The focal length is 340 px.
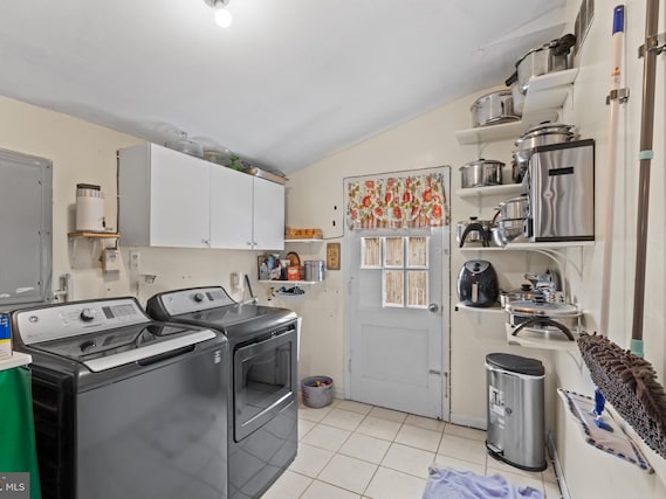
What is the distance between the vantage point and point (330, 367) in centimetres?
348

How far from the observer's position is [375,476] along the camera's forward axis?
2.26 metres

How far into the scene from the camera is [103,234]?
1988 mm

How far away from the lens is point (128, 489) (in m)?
1.32

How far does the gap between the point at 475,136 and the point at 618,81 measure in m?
1.68

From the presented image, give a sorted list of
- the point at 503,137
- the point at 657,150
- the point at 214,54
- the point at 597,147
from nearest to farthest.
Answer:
the point at 657,150 < the point at 597,147 < the point at 214,54 < the point at 503,137

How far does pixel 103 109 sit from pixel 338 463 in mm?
2743

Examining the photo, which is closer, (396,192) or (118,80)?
(118,80)

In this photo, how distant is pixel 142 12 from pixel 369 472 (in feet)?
9.34

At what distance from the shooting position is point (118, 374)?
1278 mm

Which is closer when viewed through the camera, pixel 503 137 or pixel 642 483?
pixel 642 483

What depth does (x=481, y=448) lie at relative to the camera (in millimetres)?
2594

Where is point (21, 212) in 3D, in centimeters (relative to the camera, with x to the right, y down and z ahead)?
(-165, -20, 175)

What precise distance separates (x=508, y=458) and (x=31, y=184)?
3427 millimetres

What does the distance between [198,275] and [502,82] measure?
9.67 ft

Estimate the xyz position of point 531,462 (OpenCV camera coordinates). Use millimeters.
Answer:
(1330, 1427, 2329)

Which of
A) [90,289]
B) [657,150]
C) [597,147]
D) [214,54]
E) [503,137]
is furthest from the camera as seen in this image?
[503,137]

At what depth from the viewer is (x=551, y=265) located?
2.58 meters

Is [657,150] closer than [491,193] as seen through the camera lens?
Yes

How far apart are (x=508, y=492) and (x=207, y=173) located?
285 centimetres

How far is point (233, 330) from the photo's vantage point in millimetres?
1891

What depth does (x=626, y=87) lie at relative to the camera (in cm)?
109

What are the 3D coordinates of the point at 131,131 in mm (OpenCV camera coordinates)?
(-1374, -805, 2283)
